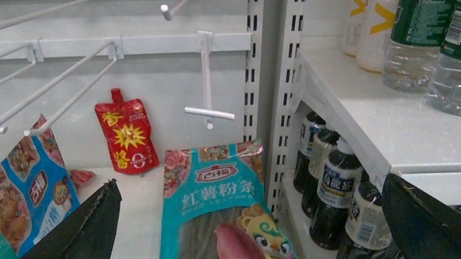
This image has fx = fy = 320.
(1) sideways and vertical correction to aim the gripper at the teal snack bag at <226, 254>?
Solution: 0.001 meters left and 0.297 meters down
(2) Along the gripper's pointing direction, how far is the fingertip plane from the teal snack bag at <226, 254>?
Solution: approx. 0.201 meters
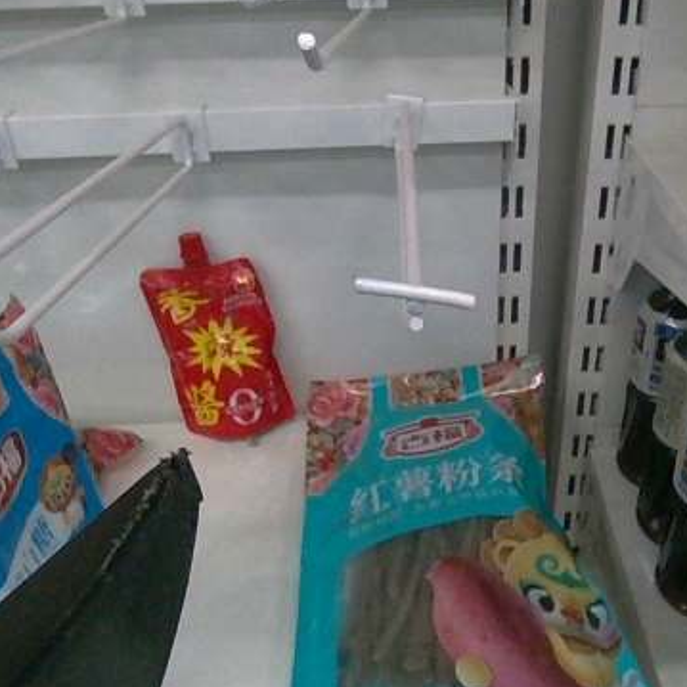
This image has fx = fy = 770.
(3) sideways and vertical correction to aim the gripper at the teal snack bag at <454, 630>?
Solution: 0.001 meters left and 0.297 meters down
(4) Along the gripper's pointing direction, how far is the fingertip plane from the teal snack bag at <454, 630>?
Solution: approx. 0.201 meters
